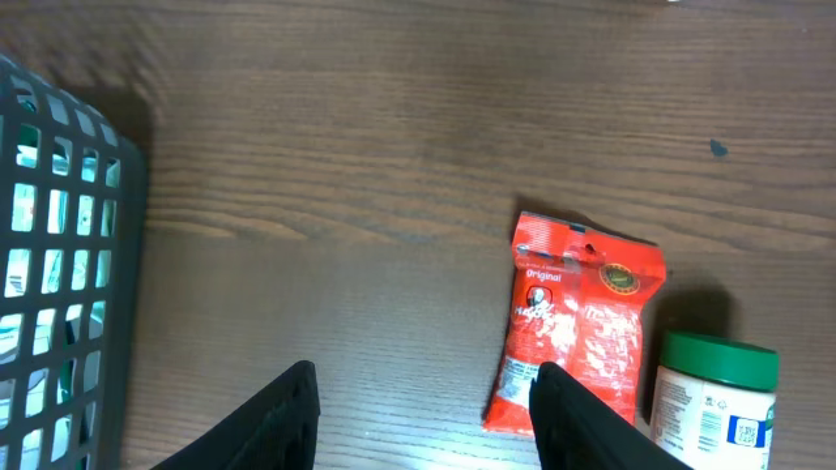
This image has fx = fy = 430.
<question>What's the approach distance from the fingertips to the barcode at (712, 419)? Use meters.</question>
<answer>0.114 meters</answer>
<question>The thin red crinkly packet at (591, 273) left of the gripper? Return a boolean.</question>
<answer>False</answer>
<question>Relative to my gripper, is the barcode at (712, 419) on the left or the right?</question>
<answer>Right</answer>
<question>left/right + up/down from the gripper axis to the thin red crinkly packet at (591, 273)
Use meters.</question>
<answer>Right by 0.122 meters, then down by 0.086 meters</answer>
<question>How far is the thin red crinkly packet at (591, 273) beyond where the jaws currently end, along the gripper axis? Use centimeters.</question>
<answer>19.0 centimeters</answer>
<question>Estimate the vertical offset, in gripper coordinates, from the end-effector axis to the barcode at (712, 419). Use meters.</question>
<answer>Down by 0.146 meters</answer>
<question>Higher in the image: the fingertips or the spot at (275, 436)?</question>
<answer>The fingertips</answer>
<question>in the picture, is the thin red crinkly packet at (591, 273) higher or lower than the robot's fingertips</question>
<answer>Higher</answer>
